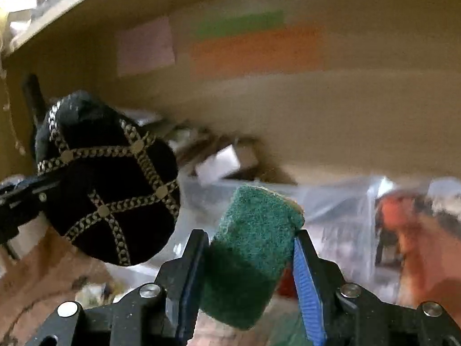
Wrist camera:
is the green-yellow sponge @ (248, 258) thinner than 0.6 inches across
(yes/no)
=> No.
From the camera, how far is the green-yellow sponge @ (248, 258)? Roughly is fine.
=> Approximately 4 inches.
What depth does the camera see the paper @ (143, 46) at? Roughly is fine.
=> Approximately 17 inches.
